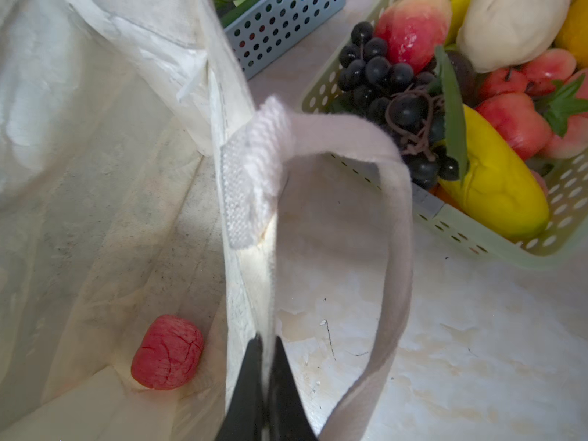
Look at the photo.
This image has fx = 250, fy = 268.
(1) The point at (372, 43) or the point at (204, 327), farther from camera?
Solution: point at (204, 327)
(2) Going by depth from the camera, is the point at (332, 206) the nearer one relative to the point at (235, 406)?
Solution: no
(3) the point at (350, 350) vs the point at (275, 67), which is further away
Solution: point at (275, 67)
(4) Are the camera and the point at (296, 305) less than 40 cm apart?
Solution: yes
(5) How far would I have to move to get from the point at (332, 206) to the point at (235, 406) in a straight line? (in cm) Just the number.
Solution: 23.8
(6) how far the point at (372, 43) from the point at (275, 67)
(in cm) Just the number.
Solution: 18.2
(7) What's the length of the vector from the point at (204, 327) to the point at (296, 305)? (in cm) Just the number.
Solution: 10.9
